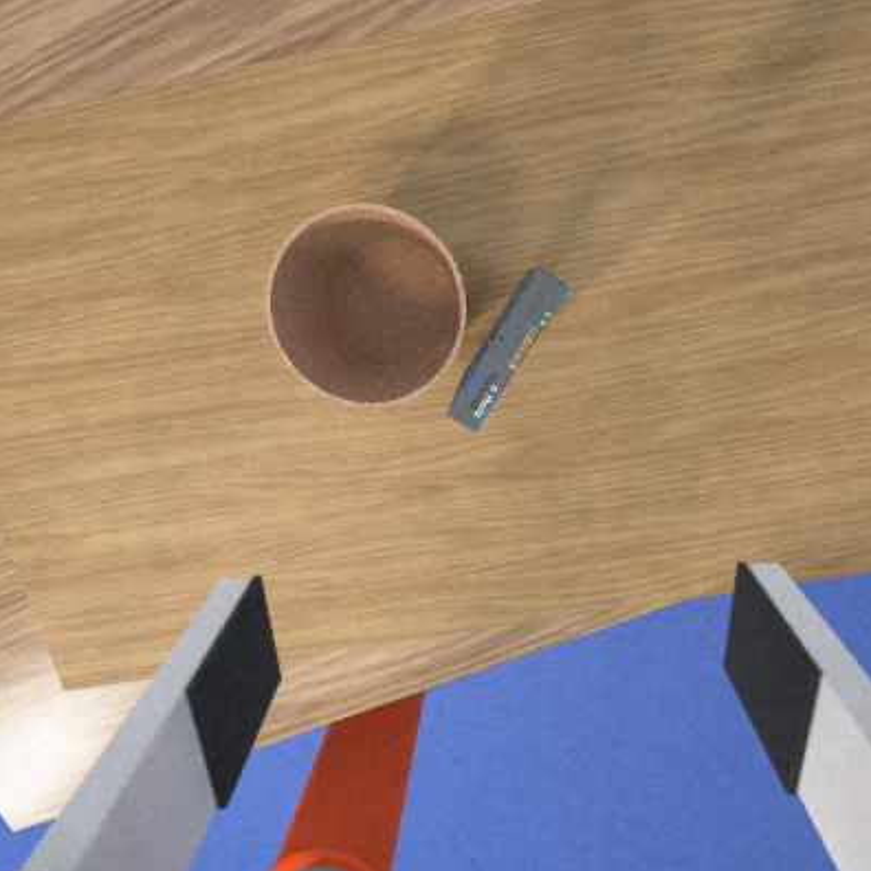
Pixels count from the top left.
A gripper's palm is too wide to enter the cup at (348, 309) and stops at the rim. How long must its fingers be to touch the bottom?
3.1 inches
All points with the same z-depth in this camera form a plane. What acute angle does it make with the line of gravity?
74 deg
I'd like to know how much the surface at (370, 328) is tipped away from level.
0 deg
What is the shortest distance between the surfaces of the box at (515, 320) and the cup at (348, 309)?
0.4 inches
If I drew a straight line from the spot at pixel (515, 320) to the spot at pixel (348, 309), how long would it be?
5.9 inches
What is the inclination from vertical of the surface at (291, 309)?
4 deg
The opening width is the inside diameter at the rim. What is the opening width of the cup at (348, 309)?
3.6 inches
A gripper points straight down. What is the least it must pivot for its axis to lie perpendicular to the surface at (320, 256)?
83 deg
